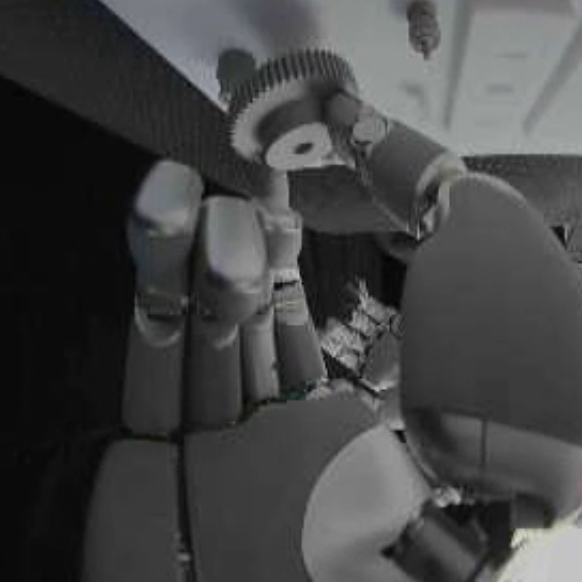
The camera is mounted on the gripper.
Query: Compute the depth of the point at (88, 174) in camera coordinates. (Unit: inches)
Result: 20.2 in
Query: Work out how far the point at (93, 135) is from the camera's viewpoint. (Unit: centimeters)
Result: 50.3 cm
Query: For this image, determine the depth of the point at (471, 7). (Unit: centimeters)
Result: 7.8 cm
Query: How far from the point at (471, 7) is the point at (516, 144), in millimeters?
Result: 159 mm
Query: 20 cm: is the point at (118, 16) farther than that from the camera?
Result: nope
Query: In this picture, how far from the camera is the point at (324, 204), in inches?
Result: 18.0 in
